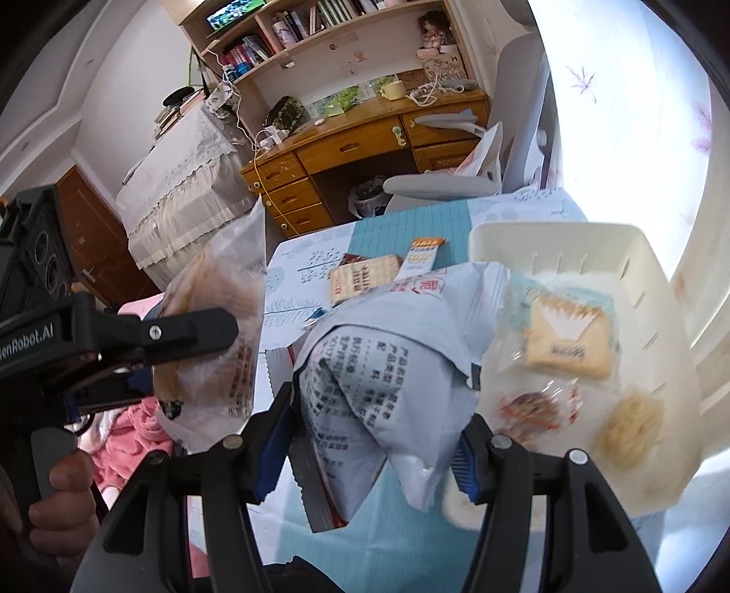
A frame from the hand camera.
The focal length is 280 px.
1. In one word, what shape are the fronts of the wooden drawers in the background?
Rectangular
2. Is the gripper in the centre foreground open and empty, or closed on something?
Closed on something
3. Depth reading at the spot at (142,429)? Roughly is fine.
About 56 centimetres
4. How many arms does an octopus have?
An octopus has eight arms.
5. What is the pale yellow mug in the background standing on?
The wooden desk
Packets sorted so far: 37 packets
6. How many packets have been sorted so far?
37 packets
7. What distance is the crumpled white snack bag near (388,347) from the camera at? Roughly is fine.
About 8 centimetres
